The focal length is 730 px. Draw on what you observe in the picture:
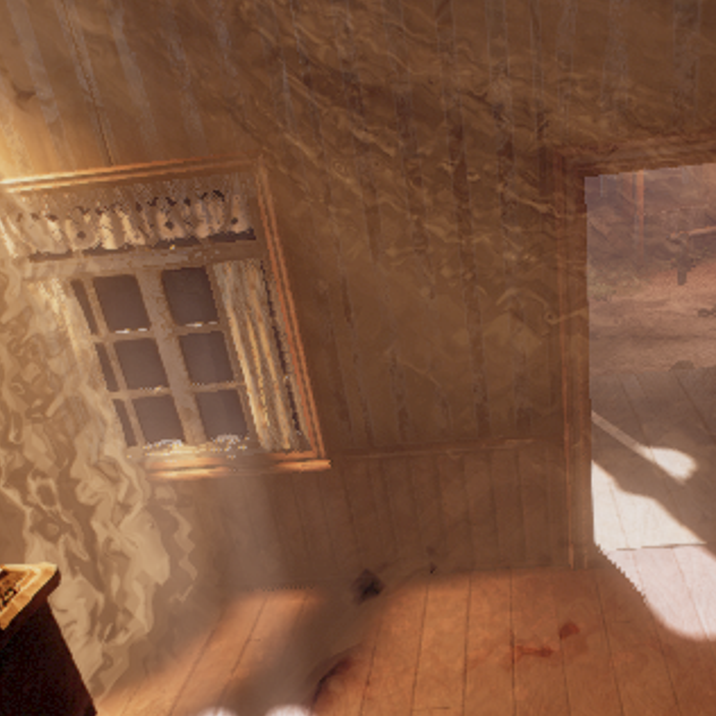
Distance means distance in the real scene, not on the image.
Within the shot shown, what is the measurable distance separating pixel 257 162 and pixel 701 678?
321 centimetres

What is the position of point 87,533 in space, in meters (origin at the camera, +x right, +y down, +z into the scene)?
(-1.65, 1.12, 4.60)

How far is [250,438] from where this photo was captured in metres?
4.27

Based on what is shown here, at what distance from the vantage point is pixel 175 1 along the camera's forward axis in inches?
141

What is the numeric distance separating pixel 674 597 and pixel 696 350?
7069 millimetres

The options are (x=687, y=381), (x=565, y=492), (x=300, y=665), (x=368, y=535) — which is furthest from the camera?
(x=687, y=381)

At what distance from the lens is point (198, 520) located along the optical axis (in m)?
4.44

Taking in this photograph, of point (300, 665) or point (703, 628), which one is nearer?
point (703, 628)

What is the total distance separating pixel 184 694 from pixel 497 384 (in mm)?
2307

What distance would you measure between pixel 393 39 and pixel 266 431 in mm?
2045

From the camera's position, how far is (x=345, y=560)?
4.36 metres

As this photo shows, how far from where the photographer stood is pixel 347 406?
4.07m

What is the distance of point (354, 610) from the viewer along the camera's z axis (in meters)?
4.07

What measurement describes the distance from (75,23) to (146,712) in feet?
10.7

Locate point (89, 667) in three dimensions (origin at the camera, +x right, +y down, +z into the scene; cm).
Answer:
(-148, 174, 403)

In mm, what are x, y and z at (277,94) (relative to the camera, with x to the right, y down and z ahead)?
(-340, -1168, 3623)

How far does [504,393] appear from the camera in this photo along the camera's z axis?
3.88 metres

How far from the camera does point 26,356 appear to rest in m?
4.21

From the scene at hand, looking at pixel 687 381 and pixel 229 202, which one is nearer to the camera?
pixel 229 202

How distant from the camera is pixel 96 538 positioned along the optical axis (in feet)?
15.1

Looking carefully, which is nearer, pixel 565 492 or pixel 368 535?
pixel 565 492

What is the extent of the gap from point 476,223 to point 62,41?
2037 mm

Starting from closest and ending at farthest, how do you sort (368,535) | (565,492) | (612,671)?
(612,671)
(565,492)
(368,535)
